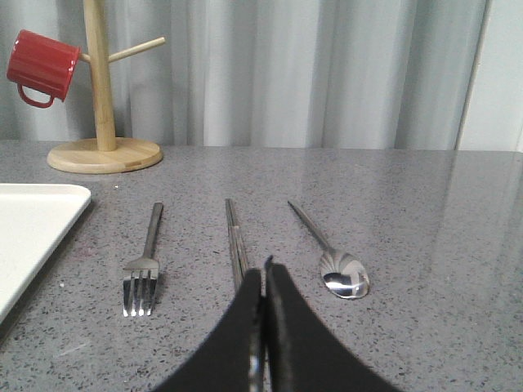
Query: Along the gripper's axis, how far is the spoon at (339, 270) ahead of the jaws?
A. 308mm
B. 170mm
C. 52mm
D. 93mm
Result: B
Query: How much more must the gripper move forward for its fingers to be level with the fork at (145, 261)?
A. 277mm
B. 167mm
C. 100mm
D. 460mm
Result: B
Query: does the gripper's pointing line pass within 50mm of the spoon at (339, 270)
A. No
B. Yes
Result: A
